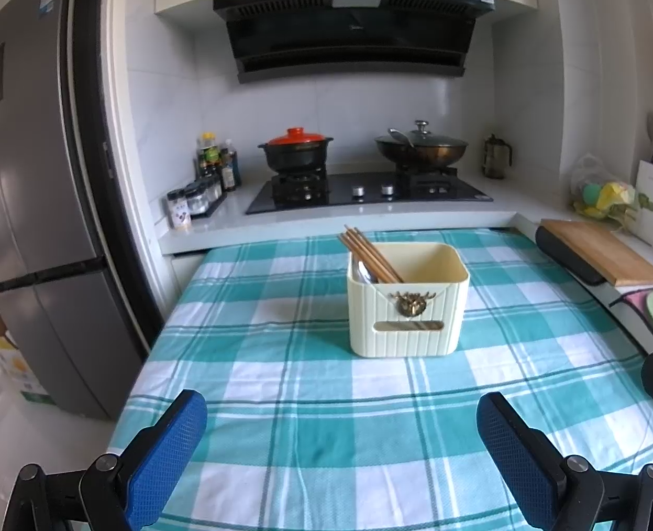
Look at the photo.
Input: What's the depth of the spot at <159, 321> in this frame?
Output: 34.4 in.
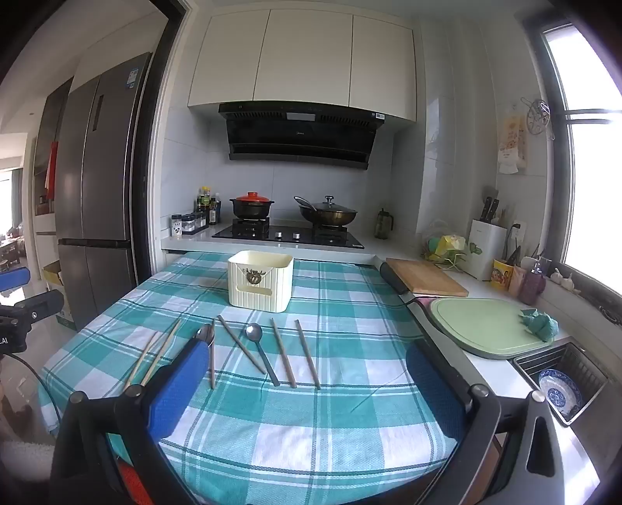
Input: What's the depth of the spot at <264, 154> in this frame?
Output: 52.7 in.
